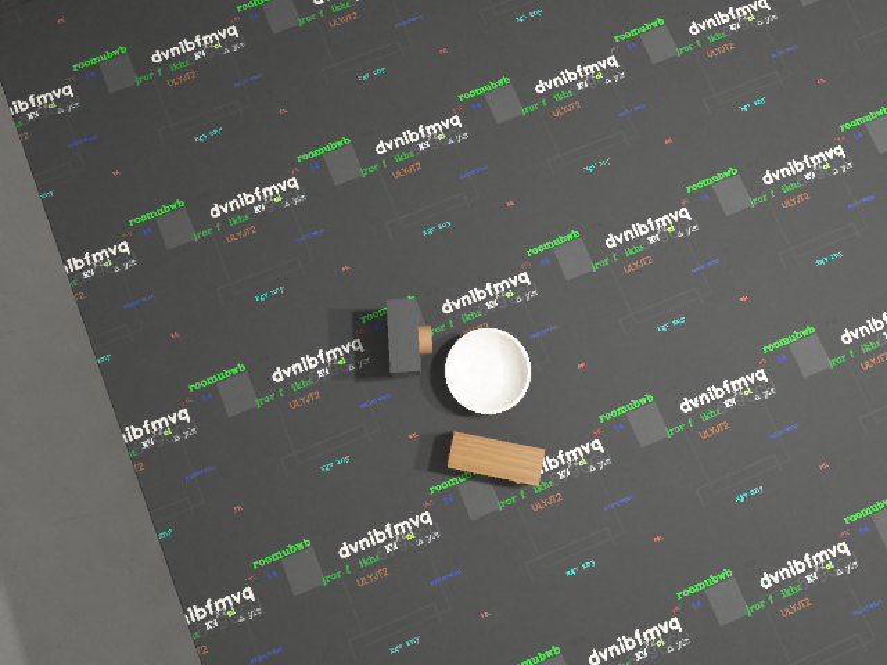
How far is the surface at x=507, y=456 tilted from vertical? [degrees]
90
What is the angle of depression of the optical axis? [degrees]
82
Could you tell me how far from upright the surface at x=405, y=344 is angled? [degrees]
90
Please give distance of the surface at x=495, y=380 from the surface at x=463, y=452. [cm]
8
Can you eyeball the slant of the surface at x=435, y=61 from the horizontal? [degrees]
0
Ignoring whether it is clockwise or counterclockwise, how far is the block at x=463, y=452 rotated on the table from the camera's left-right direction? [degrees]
11
